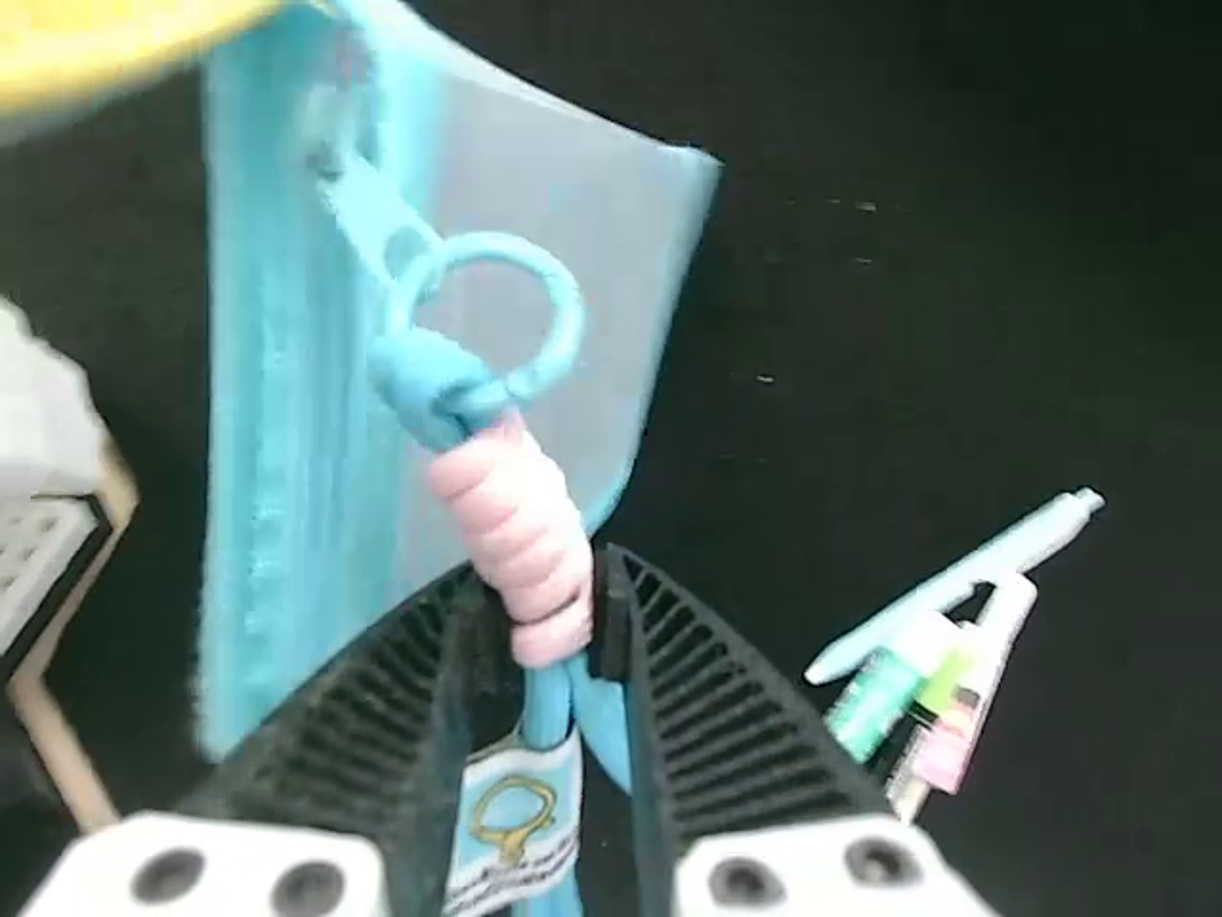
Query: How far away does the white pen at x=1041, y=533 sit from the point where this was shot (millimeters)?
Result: About 348 mm
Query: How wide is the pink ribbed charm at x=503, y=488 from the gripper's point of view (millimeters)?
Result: About 16 mm
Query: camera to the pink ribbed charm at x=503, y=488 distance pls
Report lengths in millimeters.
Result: About 113 mm
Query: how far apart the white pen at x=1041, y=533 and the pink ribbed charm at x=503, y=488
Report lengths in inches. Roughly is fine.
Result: About 12 in
